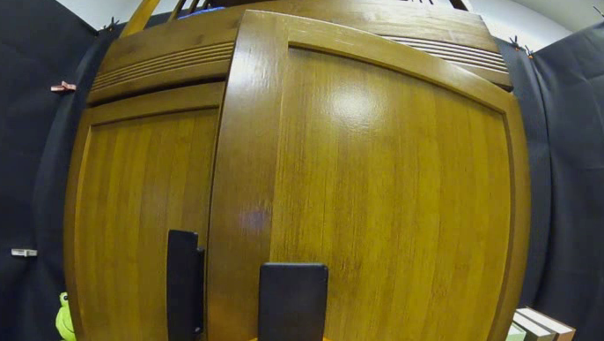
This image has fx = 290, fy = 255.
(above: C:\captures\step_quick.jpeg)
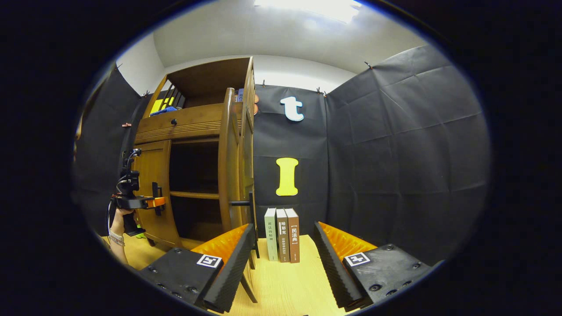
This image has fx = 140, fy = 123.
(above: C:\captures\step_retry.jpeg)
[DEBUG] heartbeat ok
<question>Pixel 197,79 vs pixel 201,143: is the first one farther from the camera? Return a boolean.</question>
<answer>True</answer>
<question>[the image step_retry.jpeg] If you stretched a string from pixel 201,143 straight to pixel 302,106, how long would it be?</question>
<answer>~99 centimetres</answer>
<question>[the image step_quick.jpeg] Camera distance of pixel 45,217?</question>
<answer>~65 centimetres</answer>
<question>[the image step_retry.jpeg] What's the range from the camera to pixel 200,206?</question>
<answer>~74 centimetres</answer>
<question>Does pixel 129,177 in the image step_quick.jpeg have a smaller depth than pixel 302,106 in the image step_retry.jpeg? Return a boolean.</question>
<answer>True</answer>
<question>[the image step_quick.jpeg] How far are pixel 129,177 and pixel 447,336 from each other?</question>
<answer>~38 centimetres</answer>
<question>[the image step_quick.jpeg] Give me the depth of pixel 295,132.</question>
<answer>~17 centimetres</answer>
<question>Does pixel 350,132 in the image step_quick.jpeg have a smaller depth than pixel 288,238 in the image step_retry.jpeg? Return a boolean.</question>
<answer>True</answer>
